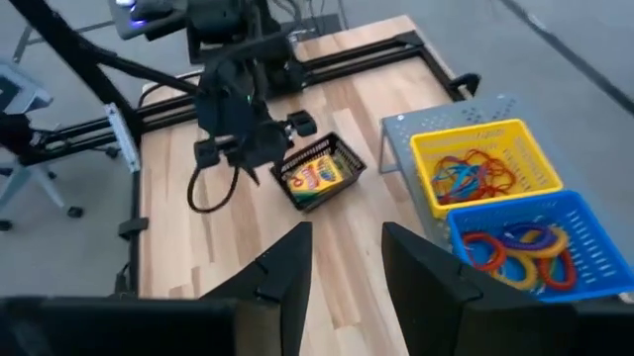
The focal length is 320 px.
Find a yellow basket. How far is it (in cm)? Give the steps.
Location: (502, 137)
Edges: (420, 178), (540, 150)
Apparent span = √((540 - 420)² + (178 - 150)²) = 123 px
True span ≈ 15.7 cm
Depth = focal length × true span / apparent span = 320 × 15.7 / 123 = 40.8 cm
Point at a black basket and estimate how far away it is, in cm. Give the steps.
Location: (331, 146)
Edges: (284, 193), (351, 150)
Apparent span = √((351 - 284)² + (193 - 150)²) = 80 px
True span ≈ 15.5 cm
Depth = focal length × true span / apparent span = 320 × 15.5 / 80 = 62.0 cm
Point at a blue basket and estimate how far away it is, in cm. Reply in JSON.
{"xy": [560, 208], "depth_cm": 37.4}
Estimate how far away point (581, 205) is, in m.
0.357
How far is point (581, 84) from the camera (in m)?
1.862
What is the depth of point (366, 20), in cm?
241.8
